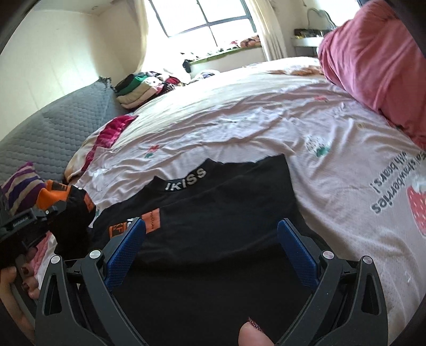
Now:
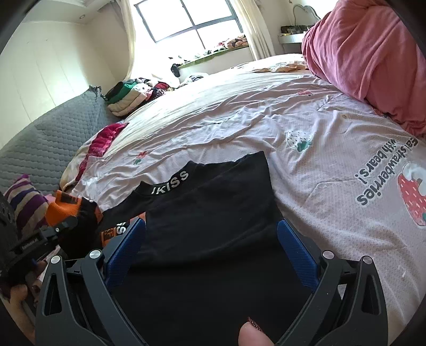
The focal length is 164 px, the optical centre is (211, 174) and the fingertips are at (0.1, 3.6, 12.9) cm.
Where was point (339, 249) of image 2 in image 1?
[357, 253]
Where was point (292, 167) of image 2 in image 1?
[311, 172]
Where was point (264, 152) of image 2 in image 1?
[285, 155]
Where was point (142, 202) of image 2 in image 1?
[154, 198]
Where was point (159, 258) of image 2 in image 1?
[174, 258]
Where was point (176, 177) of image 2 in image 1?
[193, 174]
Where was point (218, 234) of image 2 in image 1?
[239, 235]
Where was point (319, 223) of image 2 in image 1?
[339, 228]
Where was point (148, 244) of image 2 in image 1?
[161, 243]
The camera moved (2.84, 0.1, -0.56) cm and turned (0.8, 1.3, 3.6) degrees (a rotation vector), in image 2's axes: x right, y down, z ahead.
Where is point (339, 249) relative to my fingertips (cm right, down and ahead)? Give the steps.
In image 1: (357, 253)
Lens distortion: too large to triangulate
Estimated depth: about 11.1 cm
Right of the camera: about 12.6 cm
Down from the camera: about 7.4 cm
Offset = (right, down, depth) - fingertips = (12.6, 7.4, 11.1) - (0.1, 3.6, 12.9) = (12.5, 3.8, -1.8) cm
Is that point where the fingertips would close? no
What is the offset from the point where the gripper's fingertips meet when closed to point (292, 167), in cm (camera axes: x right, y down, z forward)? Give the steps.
In image 1: (311, 172)
Lens distortion: too large to triangulate
Estimated depth: about 24.3 cm
Right of the camera: about 13.2 cm
Down from the camera: about -1.1 cm
Offset = (right, down, depth) - fingertips = (13.2, -1.1, 24.3) - (0.1, 3.6, 12.9) = (13.1, -4.7, 11.4) cm
Is that point where the fingertips would close? no
